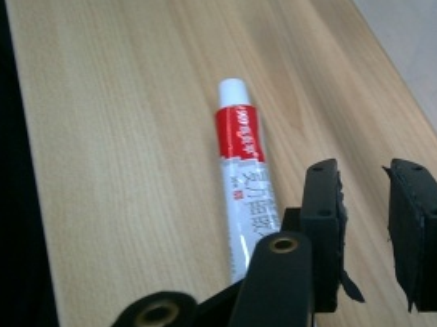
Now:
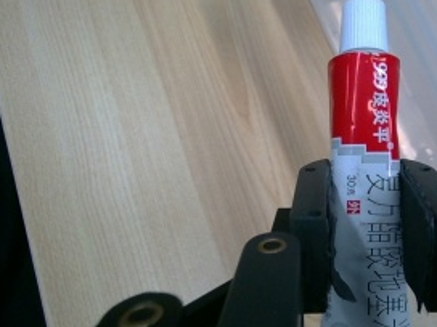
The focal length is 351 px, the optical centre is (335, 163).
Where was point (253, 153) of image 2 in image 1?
hidden
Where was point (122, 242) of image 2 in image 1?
[163, 280]
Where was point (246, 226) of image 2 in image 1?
hidden
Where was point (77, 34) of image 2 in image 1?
[114, 53]
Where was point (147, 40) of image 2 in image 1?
[187, 55]
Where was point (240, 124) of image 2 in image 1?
[293, 136]
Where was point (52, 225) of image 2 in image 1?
[81, 261]
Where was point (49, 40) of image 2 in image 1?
[84, 61]
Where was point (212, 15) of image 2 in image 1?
[255, 27]
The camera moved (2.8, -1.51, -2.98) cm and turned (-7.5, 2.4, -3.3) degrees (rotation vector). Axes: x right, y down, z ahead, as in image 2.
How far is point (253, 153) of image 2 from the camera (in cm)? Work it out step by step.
In image 1: hidden, so can't triangulate
Estimated depth ~ 19.9 cm
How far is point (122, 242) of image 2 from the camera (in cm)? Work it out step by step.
In image 1: (163, 280)
Lens distortion: small
With the camera's turn undone = (163, 280) rotated by (7.5, -2.4, 3.3) degrees = (145, 223)
Disparity in x = 145 - 122 = 23 px
Pixels from centre = 145 - 335 = -190 px
Depth = (focal length * move right - pixels from centre * move ahead) / disparity = (351 * 2.8 - (-190) * (-2.98)) / 23 = (982.8 - 566.2) / 23 = 416.6 / 23 = 18.1 cm
